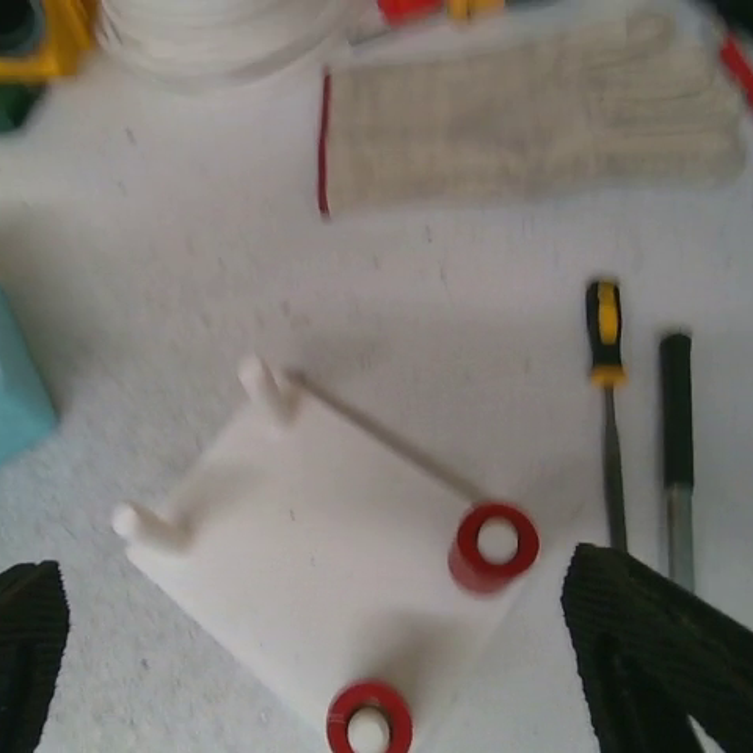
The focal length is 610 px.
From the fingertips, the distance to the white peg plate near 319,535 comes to 20.2 cm.
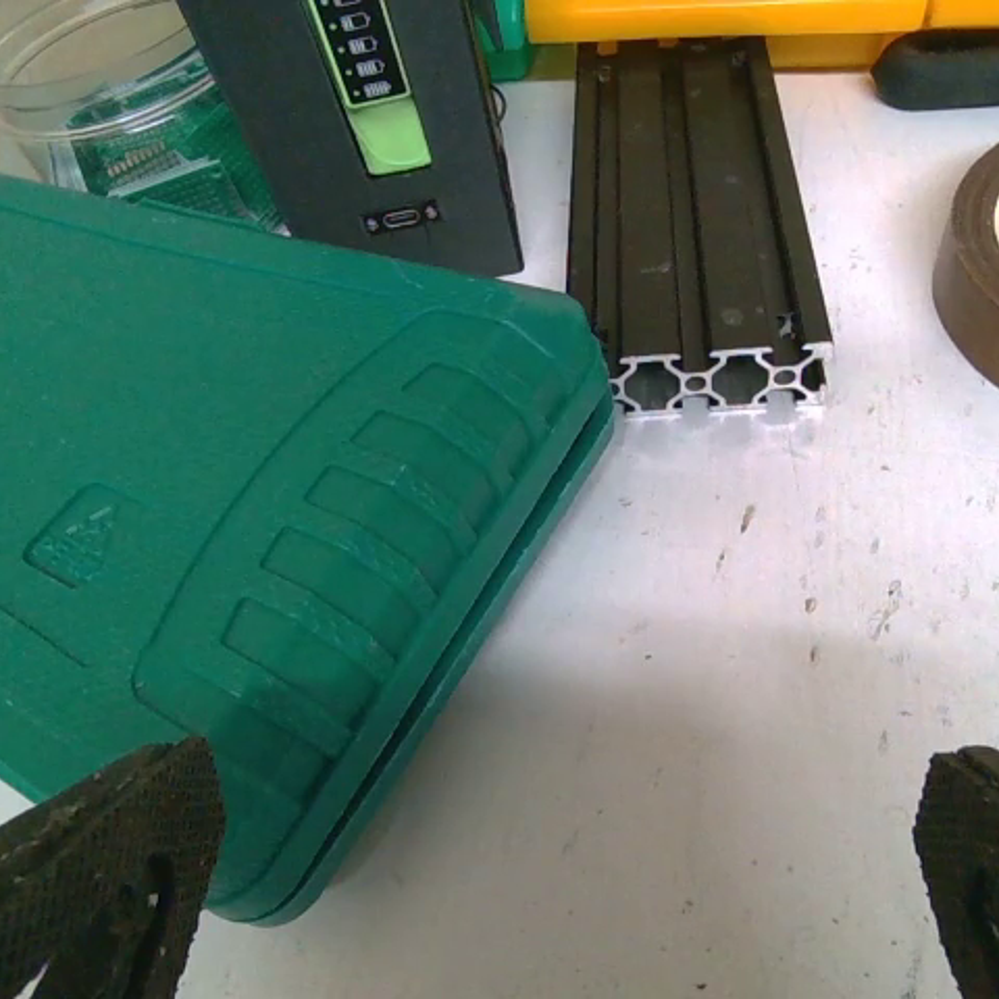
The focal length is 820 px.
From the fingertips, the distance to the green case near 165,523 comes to 8.8 cm.
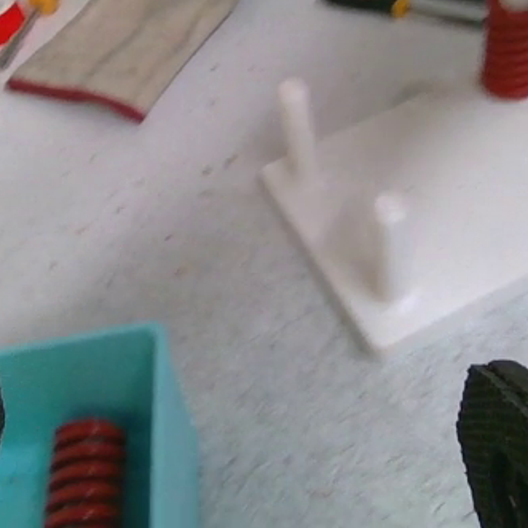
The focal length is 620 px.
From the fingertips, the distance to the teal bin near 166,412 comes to 11.6 cm.
